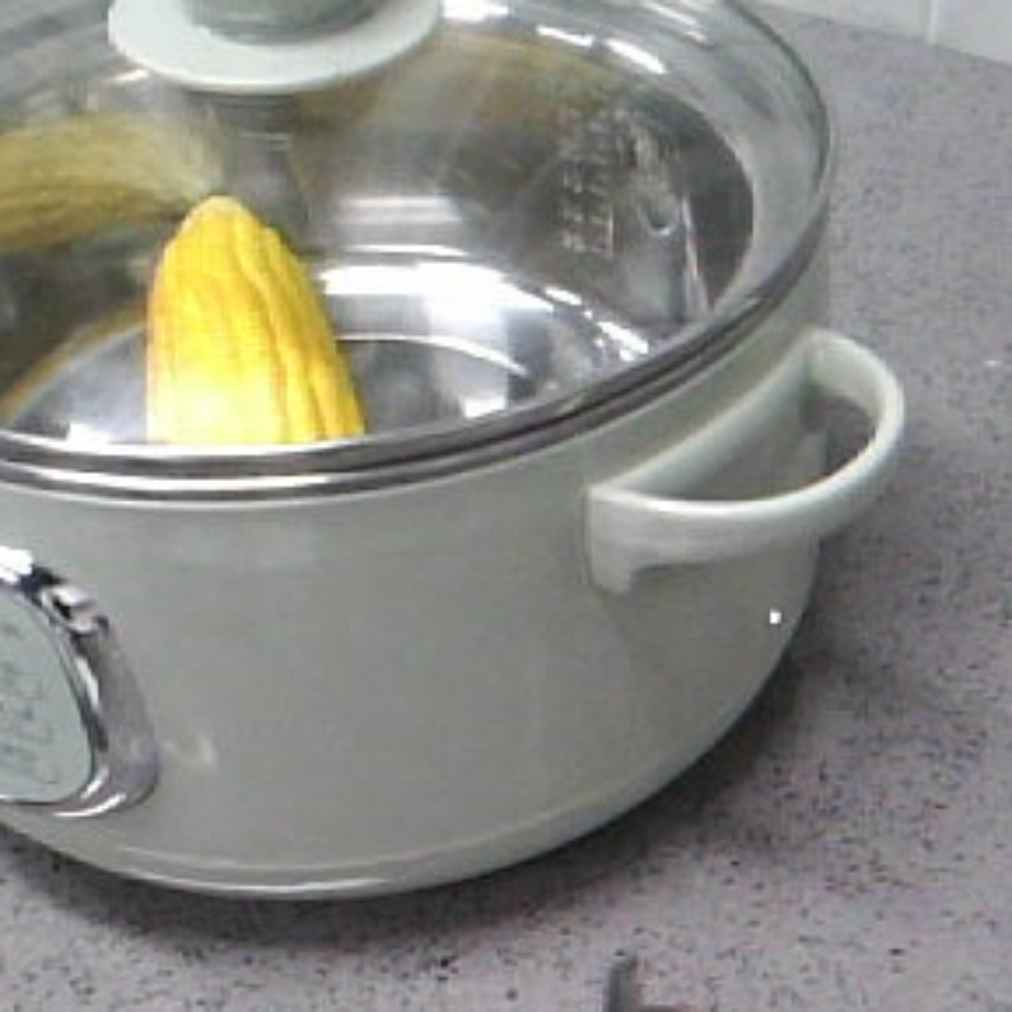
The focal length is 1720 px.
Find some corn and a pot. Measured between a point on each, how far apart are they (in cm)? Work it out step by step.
Corn: pixel (243, 355), depth ≈ 40.5 cm
Pot: pixel (390, 656), depth ≈ 33.1 cm
Gap in the image plane ≈ 8.3 cm
Depth gap = 40.5 - 33.1 = 7.4 cm
Straight-line distance = sqrt(gap in the image plane^2 + depth gap^2) = sqrt(8.3^2 + 7.4^2) = 11.1 cm
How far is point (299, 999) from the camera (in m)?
0.39
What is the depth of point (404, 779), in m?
0.35
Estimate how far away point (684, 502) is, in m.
0.32
